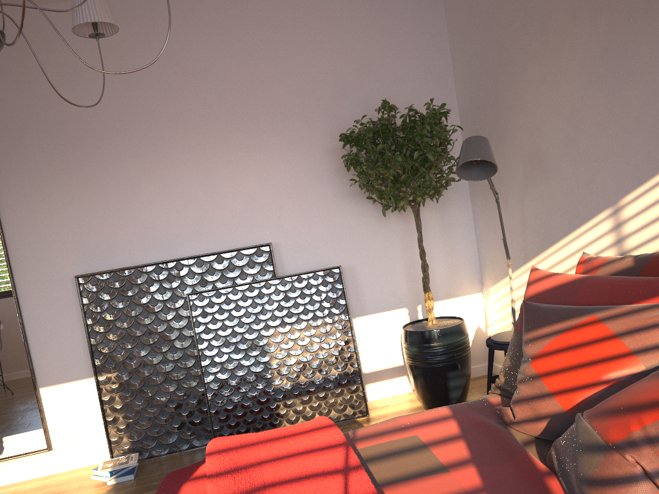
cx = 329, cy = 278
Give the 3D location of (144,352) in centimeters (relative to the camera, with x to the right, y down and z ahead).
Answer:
(-119, 47, 365)

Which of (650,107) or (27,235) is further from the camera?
(27,235)

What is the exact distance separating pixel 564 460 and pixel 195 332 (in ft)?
8.41

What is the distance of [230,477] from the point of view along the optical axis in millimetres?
1675

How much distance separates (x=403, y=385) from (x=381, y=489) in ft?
8.30

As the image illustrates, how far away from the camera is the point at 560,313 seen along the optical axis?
2072mm

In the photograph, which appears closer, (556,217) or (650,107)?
(650,107)

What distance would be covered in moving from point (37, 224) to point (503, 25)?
121 inches

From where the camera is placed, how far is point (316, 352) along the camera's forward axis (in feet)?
12.3

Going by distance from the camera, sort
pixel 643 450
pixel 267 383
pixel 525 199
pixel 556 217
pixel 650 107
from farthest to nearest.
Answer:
pixel 267 383 > pixel 525 199 > pixel 556 217 > pixel 650 107 > pixel 643 450

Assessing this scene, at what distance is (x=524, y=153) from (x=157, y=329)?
8.25ft

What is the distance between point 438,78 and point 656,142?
76.9 inches

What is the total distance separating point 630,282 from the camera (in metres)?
2.07

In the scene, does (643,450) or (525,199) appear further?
(525,199)

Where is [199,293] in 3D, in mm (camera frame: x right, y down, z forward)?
(-830, 98, 3649)

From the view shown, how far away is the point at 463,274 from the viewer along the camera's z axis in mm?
4183

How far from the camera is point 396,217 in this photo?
405cm

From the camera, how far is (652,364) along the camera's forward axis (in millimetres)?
1755

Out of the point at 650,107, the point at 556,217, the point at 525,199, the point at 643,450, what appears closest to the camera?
the point at 643,450

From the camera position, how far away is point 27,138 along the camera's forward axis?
353 centimetres

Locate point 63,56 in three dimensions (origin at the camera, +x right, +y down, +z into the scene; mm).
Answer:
(-1653, -1376, 3539)

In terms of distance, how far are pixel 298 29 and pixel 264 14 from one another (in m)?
0.24

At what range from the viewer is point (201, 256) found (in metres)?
3.70
